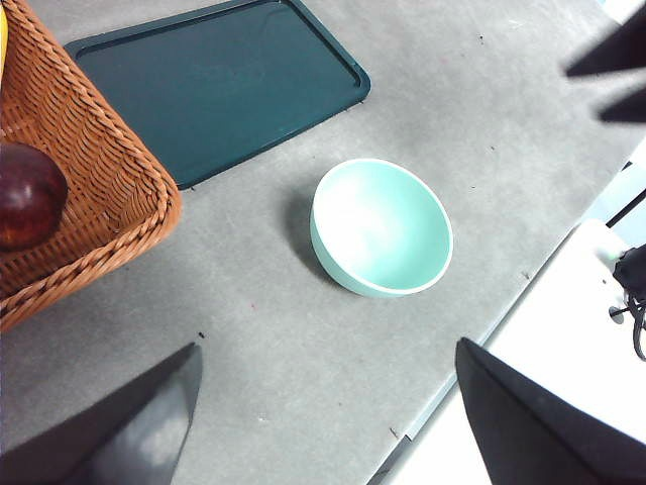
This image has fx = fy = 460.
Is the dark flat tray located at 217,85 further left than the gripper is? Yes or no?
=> yes
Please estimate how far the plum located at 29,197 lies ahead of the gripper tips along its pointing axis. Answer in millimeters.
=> 156
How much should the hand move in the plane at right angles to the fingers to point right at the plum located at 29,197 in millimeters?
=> left 176, up 2
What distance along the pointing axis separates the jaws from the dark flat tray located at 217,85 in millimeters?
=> 350
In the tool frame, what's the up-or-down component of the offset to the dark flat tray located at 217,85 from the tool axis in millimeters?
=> up 59
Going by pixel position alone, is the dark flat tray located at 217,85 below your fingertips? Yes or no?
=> no
